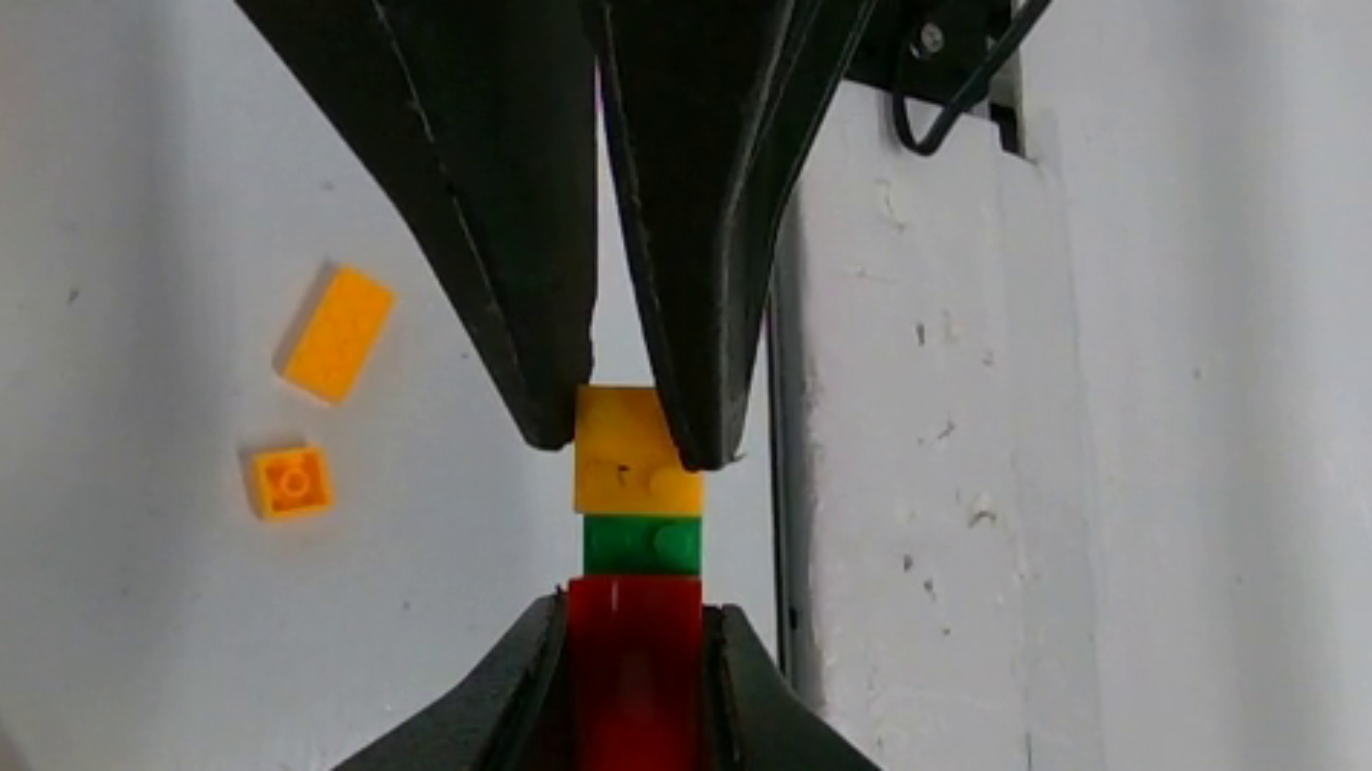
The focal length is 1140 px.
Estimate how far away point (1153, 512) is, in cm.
45.8
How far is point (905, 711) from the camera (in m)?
0.364
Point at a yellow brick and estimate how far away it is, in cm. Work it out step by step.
Location: (625, 466)
Edges: (639, 388), (639, 515)
Size in the image = 515 - 388 = 127 px
Physical size ≈ 1.5 cm
Depth = focal length · physical size / size in the image = 1140 · 1.5 / 127 = 13.5 cm
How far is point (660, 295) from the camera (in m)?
0.107
